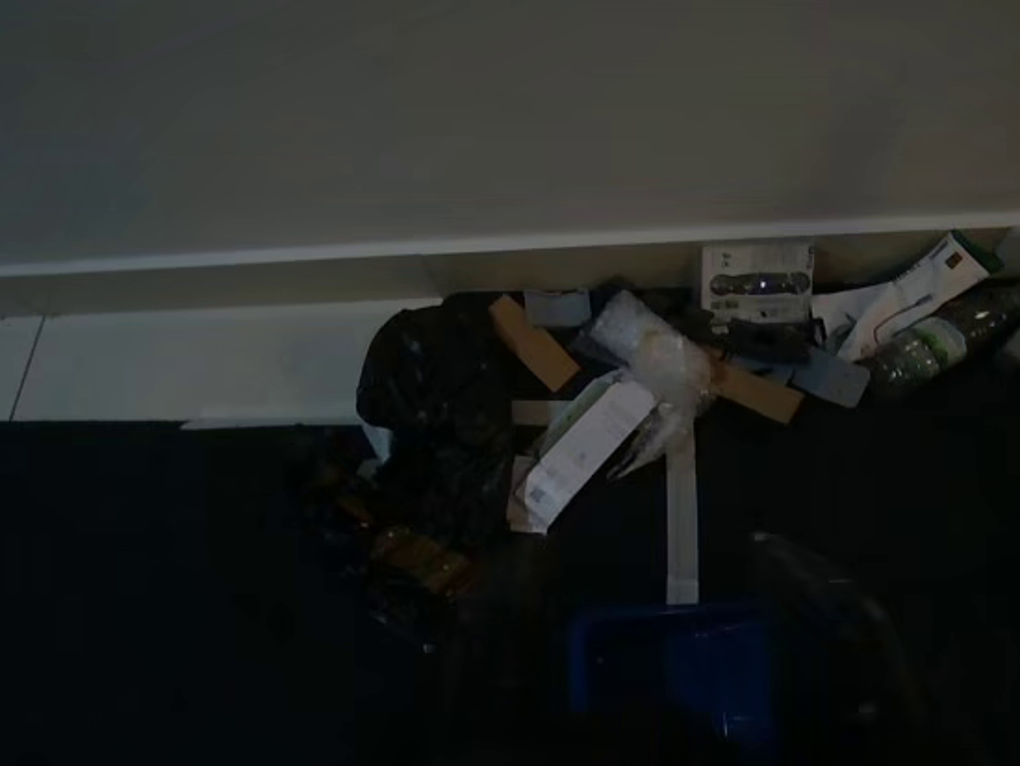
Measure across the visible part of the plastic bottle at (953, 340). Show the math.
True size ≈ 5.3 cm
Edges: (935, 312), (964, 357)
Apparent size = √((964 − 935)² + (357 − 312)²) = 54 px
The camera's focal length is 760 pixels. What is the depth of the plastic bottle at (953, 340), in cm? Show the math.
Depth = focal length × true size ÷ apparent size = 760 × 5.3 ÷ 54 = 74.6 cm
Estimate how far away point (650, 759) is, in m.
0.075
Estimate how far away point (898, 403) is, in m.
0.756
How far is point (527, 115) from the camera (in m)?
0.627
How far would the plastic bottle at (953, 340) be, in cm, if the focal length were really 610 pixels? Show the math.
Depth = focal length × true size ÷ apparent size = 610 × 5.3 ÷ 54 = 59.9 cm
